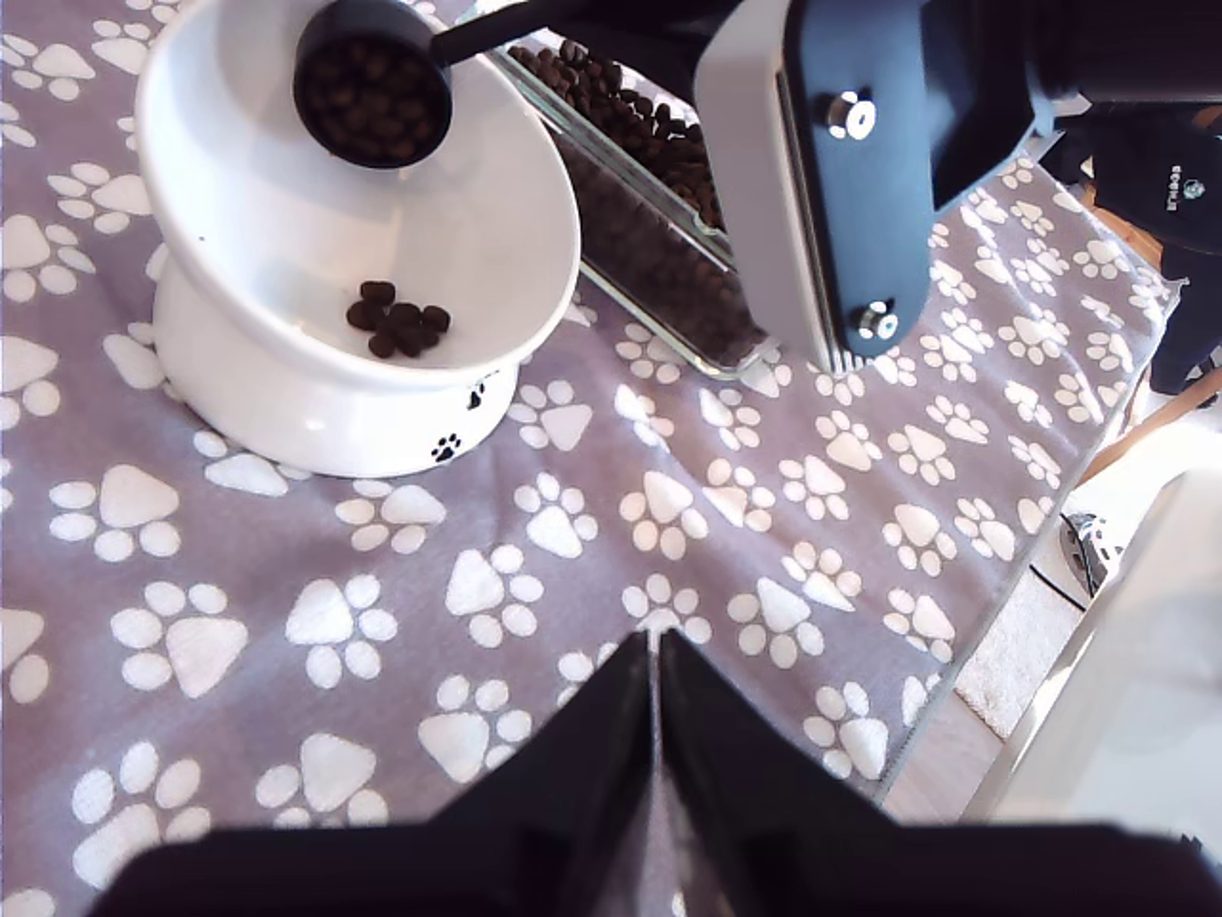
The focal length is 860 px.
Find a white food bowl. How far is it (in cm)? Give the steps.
Location: (251, 230)
Edge pixels: (165, 238), (579, 238)
Apparent size = 579 - 165 = 414 px
Real size ~ 12.4 cm
Depth = focal length * real size / apparent size = 860 * 12.4 / 414 = 25.8 cm
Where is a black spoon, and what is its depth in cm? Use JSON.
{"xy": [371, 86], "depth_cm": 25.8}
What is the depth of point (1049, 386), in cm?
47.5
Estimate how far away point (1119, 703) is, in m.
0.348
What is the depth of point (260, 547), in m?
0.249
